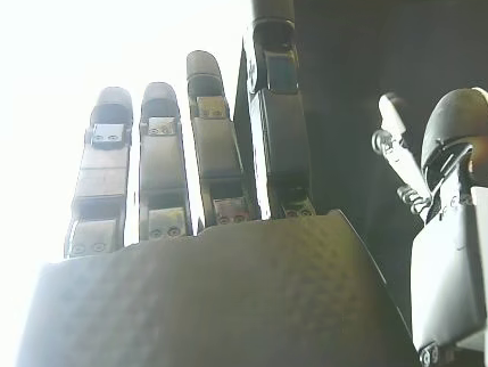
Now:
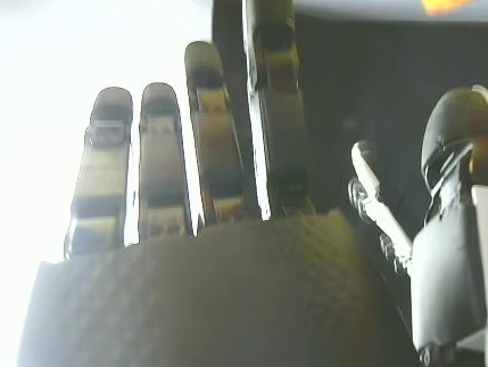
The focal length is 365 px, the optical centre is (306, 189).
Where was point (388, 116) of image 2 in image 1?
[411, 84]
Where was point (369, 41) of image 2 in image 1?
[399, 7]
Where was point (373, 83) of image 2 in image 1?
[399, 50]
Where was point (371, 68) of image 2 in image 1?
[398, 35]
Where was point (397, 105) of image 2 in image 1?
[421, 74]
